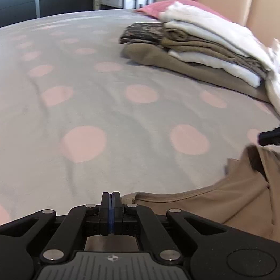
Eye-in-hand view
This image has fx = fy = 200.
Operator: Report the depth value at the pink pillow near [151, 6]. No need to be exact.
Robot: I'd say 112 cm.
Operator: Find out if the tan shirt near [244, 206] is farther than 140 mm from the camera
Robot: Yes.
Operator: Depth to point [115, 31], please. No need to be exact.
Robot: 80 cm, roughly.
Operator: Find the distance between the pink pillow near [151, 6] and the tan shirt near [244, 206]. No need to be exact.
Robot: 132 cm or so.
